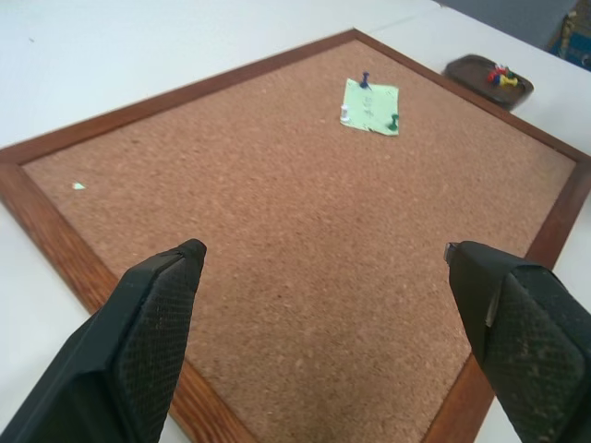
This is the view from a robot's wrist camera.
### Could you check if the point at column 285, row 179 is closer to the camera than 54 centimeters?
Yes

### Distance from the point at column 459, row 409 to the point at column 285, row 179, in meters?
0.16 meters

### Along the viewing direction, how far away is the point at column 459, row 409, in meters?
0.17 meters

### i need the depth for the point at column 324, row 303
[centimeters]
19 centimeters

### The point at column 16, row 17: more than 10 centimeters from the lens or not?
Yes

